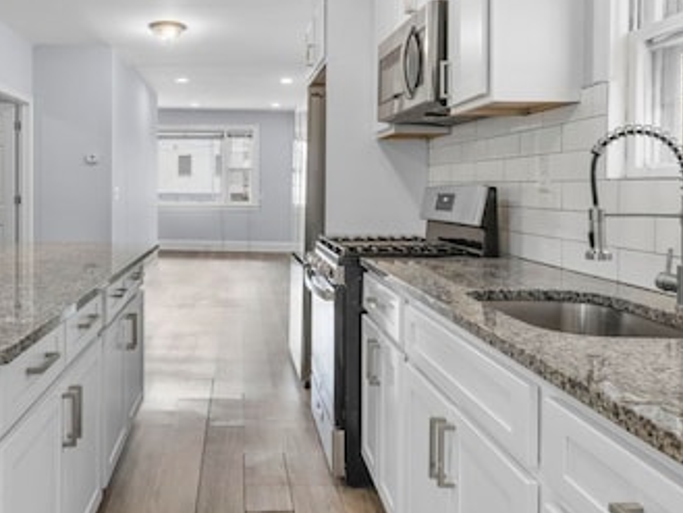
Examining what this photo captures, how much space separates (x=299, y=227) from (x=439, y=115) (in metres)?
1.90

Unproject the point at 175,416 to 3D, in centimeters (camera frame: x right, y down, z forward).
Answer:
(-82, 78, 327)

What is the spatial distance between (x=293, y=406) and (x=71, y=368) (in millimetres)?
1944

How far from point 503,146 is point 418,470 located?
1308 mm

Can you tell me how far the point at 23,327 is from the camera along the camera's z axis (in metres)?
1.22

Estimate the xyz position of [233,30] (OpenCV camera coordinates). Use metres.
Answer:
(-0.92, -1.92, 5.47)

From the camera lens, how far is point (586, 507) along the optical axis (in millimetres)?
1034

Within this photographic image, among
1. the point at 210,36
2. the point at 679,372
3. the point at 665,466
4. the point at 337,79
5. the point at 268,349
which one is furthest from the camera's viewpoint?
the point at 210,36

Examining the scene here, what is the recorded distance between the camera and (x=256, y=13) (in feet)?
16.2

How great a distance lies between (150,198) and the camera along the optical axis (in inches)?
350

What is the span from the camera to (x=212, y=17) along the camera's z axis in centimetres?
505

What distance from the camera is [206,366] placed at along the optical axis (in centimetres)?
416

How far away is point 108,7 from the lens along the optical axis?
15.2 feet

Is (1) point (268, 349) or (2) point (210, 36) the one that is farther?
(2) point (210, 36)

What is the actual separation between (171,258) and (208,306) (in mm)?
4085

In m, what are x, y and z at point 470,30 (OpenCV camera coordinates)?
(0.40, -0.72, 2.16)

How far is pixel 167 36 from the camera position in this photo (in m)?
5.27

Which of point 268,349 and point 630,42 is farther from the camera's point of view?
point 268,349

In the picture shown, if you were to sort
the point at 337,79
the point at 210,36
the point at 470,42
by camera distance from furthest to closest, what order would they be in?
1. the point at 210,36
2. the point at 337,79
3. the point at 470,42

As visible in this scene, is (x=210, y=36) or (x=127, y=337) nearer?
(x=127, y=337)

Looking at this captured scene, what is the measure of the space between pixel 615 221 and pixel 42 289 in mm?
1565

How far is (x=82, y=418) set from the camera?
71.8 inches

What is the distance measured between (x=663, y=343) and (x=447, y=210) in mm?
1695
